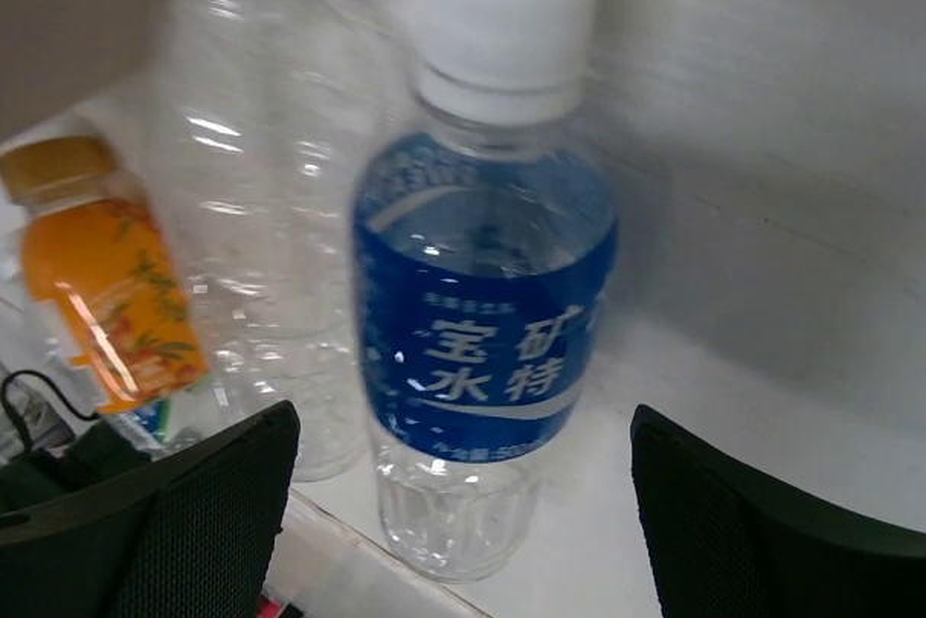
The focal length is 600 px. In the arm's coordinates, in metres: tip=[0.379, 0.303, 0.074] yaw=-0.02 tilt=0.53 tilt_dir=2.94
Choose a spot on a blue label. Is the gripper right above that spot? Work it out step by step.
Blue label: pixel (473, 362)
Where the gripper would land: (463, 415)
Error right in the picture ≈ 0.005 m
Error up in the picture ≈ 0.023 m
Picture right, in the arm's axes = (cos(yaw), sin(yaw)) = (cos(-0.02), sin(-0.02)) = (1.000, -0.020)
Picture up, in the arm's axes = (-sin(yaw), cos(yaw)) = (0.020, 1.000)
Move = error right × picture right + error up × picture up = 0.005 × (1.000, -0.020) + 0.023 × (0.020, 1.000) = (0.005, 0.023) m
Goal = tip + move = (0.379, 0.303) + (0.005, 0.023) = (0.384, 0.326) m
Length of the move = √(0.005² + 0.023²) = 0.024 m
Lined up (within 0.02 m)? 0.024 ≥ 0.02, so no
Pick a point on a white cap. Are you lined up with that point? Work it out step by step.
White cap: pixel (504, 49)
Where the gripper would land: (463, 415)
Error right in the picture ≈ 0.002 m
Error up in the picture ≈ 0.084 m
Picture right, in the arm's axes = (cos(yaw), sin(yaw)) = (cos(-0.02), sin(-0.02)) = (1.000, -0.020)
Picture up, in the arm's axes = (-sin(yaw), cos(yaw)) = (0.020, 1.000)
Move = error right × picture right + error up × picture up = 0.002 × (1.000, -0.020) + 0.084 × (0.020, 1.000) = (0.004, 0.084) m
Goal = tip + move = (0.379, 0.303) + (0.004, 0.084) = (0.383, 0.387) m
Length of the move = √(0.004² + 0.084²) = 0.084 m
Lined up (within 0.02 m)? 0.084 ≥ 0.02, so no
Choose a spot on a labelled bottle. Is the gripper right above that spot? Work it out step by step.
Labelled bottle: pixel (485, 218)
Where the gripper would land: (463, 415)
Error right in the picture ≈ 0.001 m
Error up in the picture ≈ 0.052 m
Picture right, in the arm's axes = (cos(yaw), sin(yaw)) = (cos(-0.02), sin(-0.02)) = (1.000, -0.020)
Picture up, in the arm's axes = (-sin(yaw), cos(yaw)) = (0.020, 1.000)
Move = error right × picture right + error up × picture up = 0.001 × (1.000, -0.020) + 0.052 × (0.020, 1.000) = (0.002, 0.052) m
Goal = tip + move = (0.379, 0.303) + (0.002, 0.052) = (0.381, 0.355) m
Length of the move = √(0.002² + 0.052²) = 0.052 m
Lined up (within 0.02 m)? 0.052 ≥ 0.02, so no
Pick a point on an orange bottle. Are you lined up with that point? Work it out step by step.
Orange bottle: pixel (99, 280)
Where the gripper would land: (463, 415)
Error right in the picture ≈ -0.189 m
Error up in the picture ≈ -0.042 m, ignoring height (the point only appears above the landing spot because of the viewpoint)
Picture right, in the arm's axes = (cos(yaw), sin(yaw)) = (cos(-0.02), sin(-0.02)) = (1.000, -0.020)
Picture up, in the arm's axes = (-sin(yaw), cos(yaw)) = (0.020, 1.000)
Move = error right × picture right + error up × picture up = -0.189 × (1.000, -0.020) + (-0.042) × (0.020, 1.000) = (-0.190, -0.038) m
Goal = tip + move = (0.379, 0.303) + (-0.190, -0.038) = (0.189, 0.265) m
Length of the move = √((-0.190)² + (-0.038)²) = 0.194 m
Lined up (within 0.02 m)? 0.194 ≥ 0.02, so no
